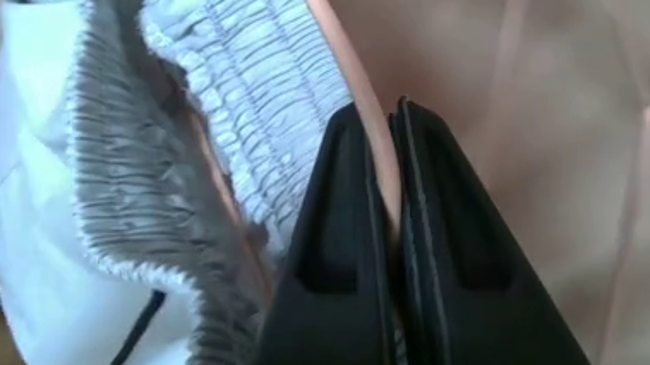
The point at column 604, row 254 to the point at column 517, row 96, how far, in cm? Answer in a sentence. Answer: The distance of the point at column 604, row 254 from the point at column 517, row 96 is about 27.7 centimetres.
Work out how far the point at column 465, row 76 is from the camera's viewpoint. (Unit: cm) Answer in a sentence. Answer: Along the camera's viewing axis, the point at column 465, row 76 is 53.2 centimetres out.
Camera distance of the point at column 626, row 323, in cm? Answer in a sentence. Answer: The estimated depth of the point at column 626, row 323 from the camera is 79.2 centimetres.
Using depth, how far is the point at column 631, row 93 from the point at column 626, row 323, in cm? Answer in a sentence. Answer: Taking depth into account, the point at column 631, row 93 and the point at column 626, row 323 are 45.5 centimetres apart.
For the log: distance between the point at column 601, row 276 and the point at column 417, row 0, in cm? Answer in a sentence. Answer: Taking depth into account, the point at column 601, row 276 and the point at column 417, row 0 are 46.5 centimetres apart.
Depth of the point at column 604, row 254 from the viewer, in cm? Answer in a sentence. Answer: From the lens, the point at column 604, row 254 is about 67.9 centimetres away.
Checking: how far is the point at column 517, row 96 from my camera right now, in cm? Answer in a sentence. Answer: The depth at the point at column 517, row 96 is 53.0 centimetres.
